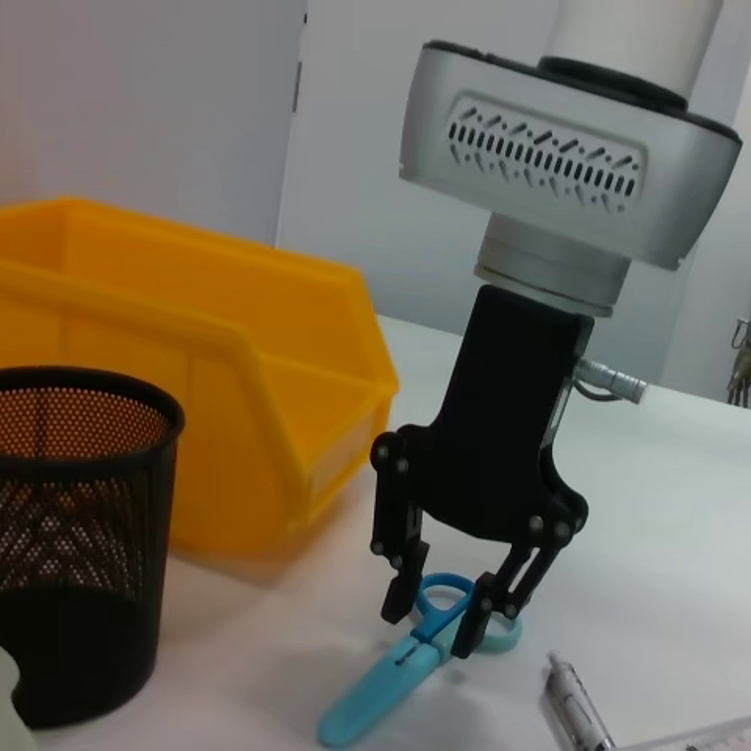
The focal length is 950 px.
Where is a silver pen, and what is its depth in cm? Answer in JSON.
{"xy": [578, 715], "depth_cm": 37.9}
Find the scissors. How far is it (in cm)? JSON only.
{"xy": [421, 653], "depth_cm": 40.0}
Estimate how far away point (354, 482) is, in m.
0.553
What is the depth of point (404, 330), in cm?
84.7
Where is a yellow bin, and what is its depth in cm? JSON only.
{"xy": [219, 352], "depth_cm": 40.8}
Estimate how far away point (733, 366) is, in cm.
248.3
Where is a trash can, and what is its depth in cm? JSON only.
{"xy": [77, 468], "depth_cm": 30.0}
